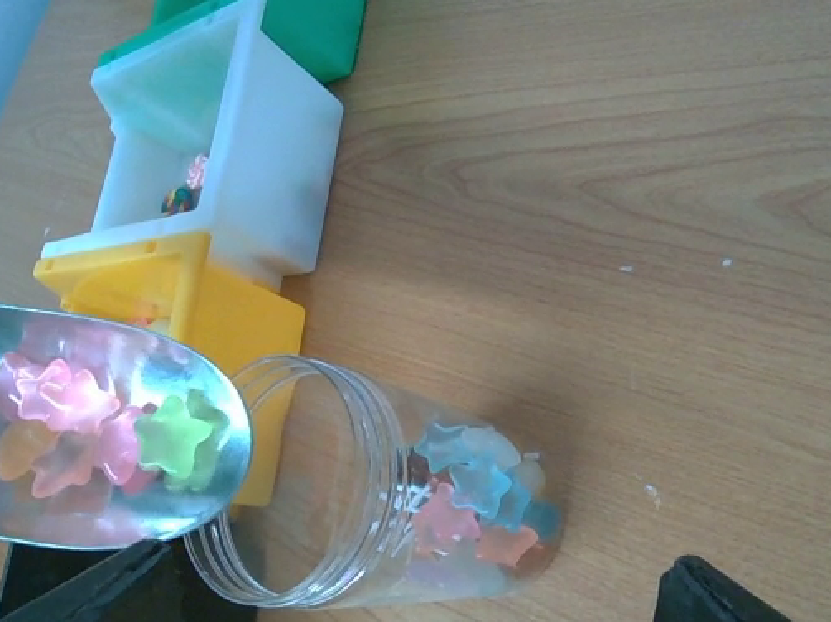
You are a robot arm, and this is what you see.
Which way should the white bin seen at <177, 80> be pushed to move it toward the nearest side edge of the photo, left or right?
left
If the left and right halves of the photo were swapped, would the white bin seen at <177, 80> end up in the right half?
yes
